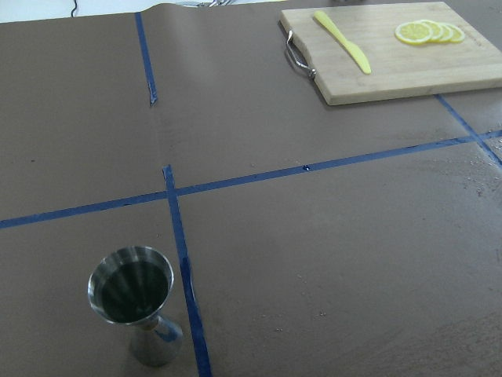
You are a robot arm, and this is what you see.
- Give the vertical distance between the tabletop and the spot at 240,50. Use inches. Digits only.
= 0
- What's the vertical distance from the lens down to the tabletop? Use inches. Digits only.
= 13
